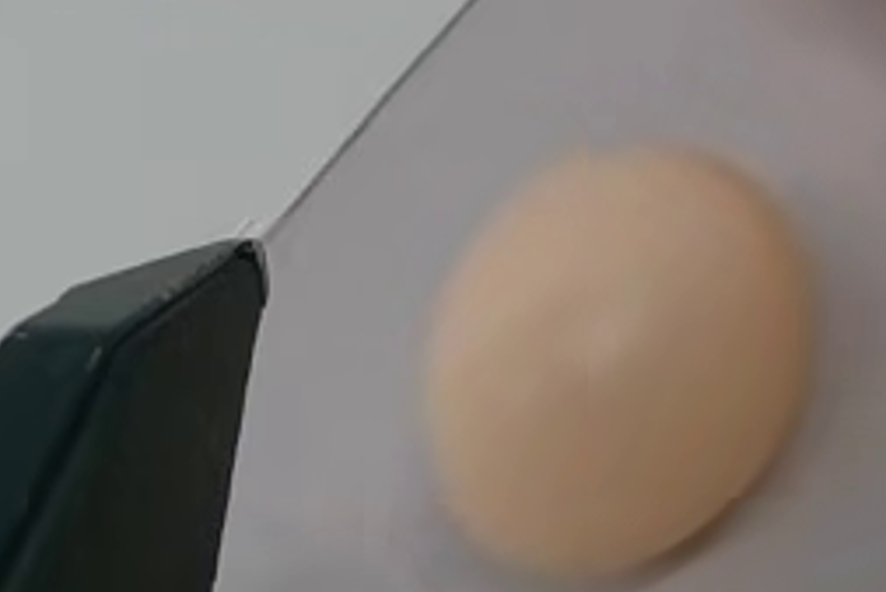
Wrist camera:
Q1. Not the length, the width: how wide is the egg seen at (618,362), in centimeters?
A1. It measures about 4.0 cm.

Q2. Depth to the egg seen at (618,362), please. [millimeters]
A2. Somewhere near 134 mm.

